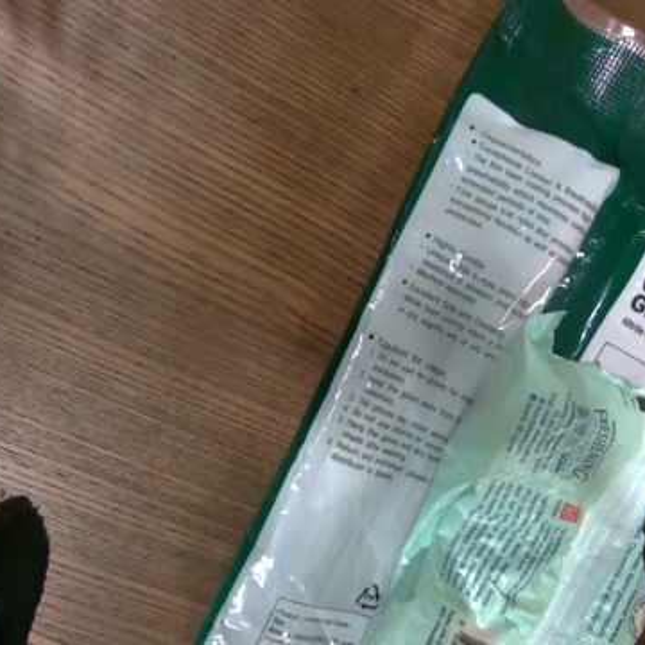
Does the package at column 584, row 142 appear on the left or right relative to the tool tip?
Right.
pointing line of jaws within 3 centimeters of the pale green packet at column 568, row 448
No.
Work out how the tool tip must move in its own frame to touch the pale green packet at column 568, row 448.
2.3 inches to the right; 0.9 inches down; 2.0 inches forward.
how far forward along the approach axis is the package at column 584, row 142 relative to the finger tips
Approximately 4.6 inches.
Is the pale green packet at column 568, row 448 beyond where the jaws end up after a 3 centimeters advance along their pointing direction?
Yes.
